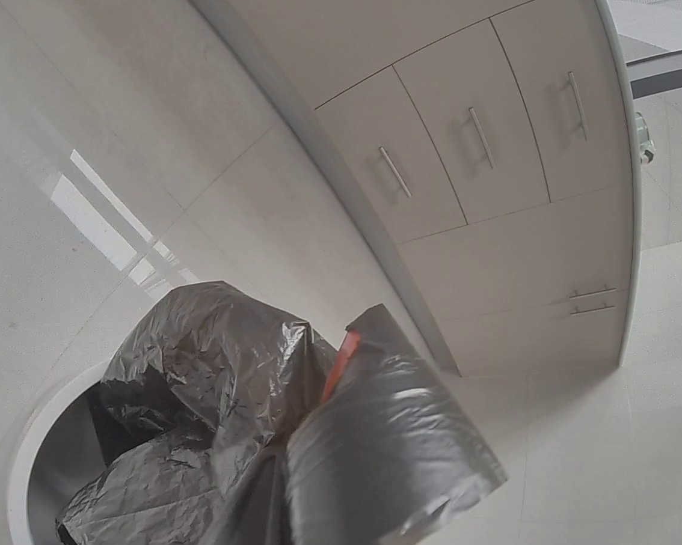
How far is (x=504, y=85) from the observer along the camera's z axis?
1.885 feet

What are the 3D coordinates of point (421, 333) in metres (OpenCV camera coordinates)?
(0.349, 0.257, 1.316)

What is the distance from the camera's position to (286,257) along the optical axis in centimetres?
69.6

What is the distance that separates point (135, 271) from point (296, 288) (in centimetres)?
36.6

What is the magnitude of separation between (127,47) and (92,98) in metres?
0.17

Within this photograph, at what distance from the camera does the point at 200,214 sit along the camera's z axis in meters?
0.52

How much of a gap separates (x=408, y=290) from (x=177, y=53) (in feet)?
3.35

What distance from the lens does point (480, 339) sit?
114.5 centimetres

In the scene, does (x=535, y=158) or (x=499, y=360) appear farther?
(x=499, y=360)

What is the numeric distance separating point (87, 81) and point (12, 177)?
8.92 inches

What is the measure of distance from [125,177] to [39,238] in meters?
0.17

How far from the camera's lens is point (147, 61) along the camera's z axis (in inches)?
18.64

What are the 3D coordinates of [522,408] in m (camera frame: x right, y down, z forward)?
(0.737, 0.519, 1.101)

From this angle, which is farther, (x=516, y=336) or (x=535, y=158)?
(x=516, y=336)

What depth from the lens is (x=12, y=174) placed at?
0.26 m

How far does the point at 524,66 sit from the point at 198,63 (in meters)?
0.70

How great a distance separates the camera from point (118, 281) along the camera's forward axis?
0.37 metres

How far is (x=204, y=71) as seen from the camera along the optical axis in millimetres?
600

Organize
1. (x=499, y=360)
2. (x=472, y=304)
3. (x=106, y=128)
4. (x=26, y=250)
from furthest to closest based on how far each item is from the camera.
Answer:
(x=499, y=360) → (x=472, y=304) → (x=106, y=128) → (x=26, y=250)

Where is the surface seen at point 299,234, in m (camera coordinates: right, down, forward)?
(-0.100, -0.095, 0.756)

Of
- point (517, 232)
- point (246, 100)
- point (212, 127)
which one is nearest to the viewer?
point (212, 127)

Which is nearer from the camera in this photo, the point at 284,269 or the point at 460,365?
the point at 284,269

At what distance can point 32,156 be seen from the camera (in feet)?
0.94
